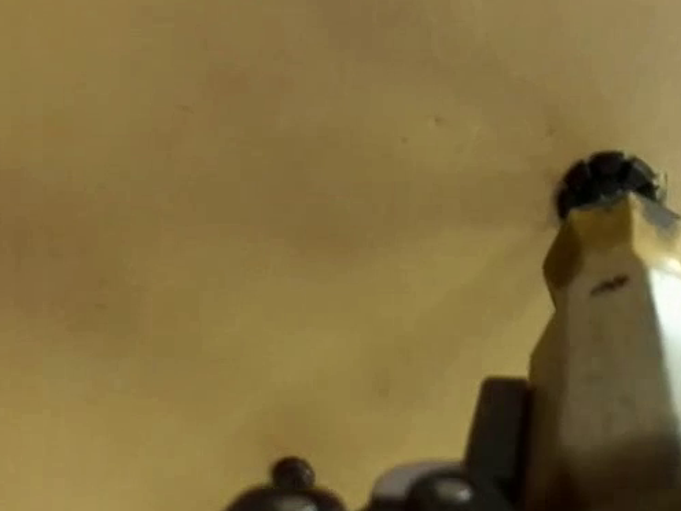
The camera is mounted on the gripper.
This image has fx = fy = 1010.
Query: What's the distance from my viewpoint to the spot at x=534, y=146? Round it.
Result: 28 cm
Query: farther from camera: the spot at x=600, y=488 than the spot at x=621, y=35? Write 1 for yes and 0 for no.
Result: 0
Query: the spot at x=512, y=260 or the spot at x=89, y=403 nearer to camera
Result: the spot at x=512, y=260
Query: Depth to the spot at x=494, y=216, please. Round it.
Result: 29 cm
Query: The spot at x=621, y=35 is how far from the spot at x=534, y=146? Round it.
Result: 4 cm
